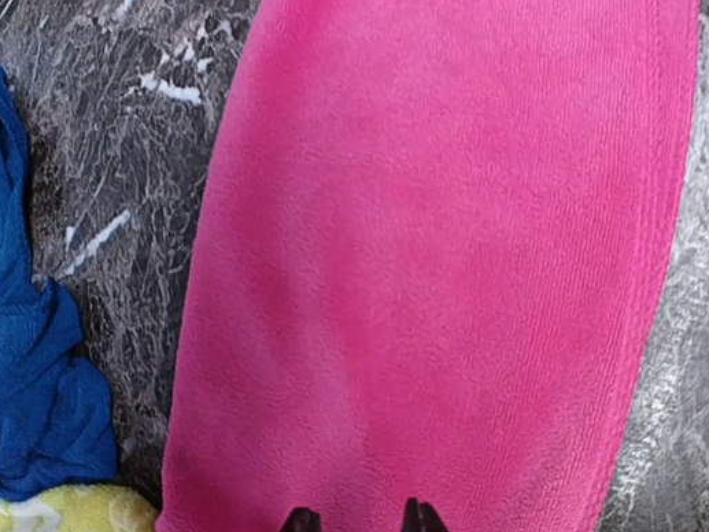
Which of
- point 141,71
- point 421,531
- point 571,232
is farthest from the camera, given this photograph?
point 141,71

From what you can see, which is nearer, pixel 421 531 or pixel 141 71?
pixel 421 531

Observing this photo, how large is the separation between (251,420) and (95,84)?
169 mm

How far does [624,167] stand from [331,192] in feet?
0.294

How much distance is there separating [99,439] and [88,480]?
0.076ft

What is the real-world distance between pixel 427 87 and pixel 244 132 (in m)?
0.061

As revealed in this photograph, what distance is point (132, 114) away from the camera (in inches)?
7.09

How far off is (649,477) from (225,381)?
142 mm

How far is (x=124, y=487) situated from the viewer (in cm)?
16.7

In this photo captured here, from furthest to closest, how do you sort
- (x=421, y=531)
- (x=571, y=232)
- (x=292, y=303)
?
(x=292, y=303) → (x=571, y=232) → (x=421, y=531)

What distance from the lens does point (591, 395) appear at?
4.69 inches

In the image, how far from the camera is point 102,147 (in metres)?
0.185

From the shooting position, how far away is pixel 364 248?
0.468 ft

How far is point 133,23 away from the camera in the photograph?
0.605 feet

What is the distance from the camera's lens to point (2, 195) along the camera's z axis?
194 millimetres

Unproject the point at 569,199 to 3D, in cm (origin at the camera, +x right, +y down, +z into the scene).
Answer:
(6.1, -1.9, 12.3)

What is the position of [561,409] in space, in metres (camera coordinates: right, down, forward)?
(0.059, 0.041, 0.122)

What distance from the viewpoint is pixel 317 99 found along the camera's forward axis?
14.8 cm

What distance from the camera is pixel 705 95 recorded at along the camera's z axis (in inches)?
4.45

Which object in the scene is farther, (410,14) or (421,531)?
(410,14)

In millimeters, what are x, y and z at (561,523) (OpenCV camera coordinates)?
(62, 76, 117)

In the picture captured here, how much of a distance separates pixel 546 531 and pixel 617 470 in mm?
29
